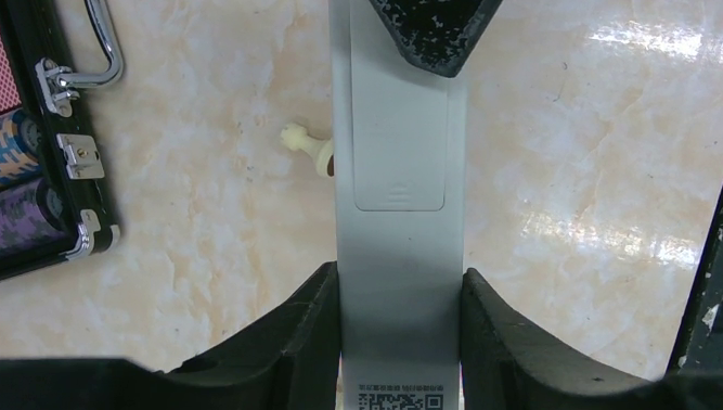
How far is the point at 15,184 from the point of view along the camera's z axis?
0.313 metres

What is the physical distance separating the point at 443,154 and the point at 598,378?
2.62 inches

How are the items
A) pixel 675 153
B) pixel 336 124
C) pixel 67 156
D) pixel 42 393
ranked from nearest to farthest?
pixel 42 393 < pixel 336 124 < pixel 675 153 < pixel 67 156

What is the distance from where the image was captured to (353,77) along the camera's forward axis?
11.7 centimetres

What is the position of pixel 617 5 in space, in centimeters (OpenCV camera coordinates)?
(13.5, -10.5, 23.9)

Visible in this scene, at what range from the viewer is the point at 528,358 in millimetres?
77

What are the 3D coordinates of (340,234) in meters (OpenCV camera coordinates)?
(-0.005, 0.008, 0.127)

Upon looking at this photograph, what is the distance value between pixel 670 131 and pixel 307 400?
0.242 meters

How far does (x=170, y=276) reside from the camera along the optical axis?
0.323m

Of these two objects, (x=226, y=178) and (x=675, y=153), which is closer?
(x=675, y=153)

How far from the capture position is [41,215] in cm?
28.9

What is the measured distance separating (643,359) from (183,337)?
288 millimetres

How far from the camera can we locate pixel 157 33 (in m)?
0.313

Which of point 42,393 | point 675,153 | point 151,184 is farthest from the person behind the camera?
point 151,184

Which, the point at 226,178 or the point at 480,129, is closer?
the point at 480,129

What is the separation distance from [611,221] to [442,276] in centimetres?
16.7

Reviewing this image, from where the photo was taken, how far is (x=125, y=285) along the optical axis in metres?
0.333

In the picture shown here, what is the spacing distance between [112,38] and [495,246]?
0.275 meters

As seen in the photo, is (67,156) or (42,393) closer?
(42,393)

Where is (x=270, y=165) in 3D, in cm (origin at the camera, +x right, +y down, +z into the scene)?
(-5.6, -2.4, 29.8)

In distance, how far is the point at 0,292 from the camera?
0.363 m

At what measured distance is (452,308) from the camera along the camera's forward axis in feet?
0.419

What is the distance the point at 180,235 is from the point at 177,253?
0.012 metres
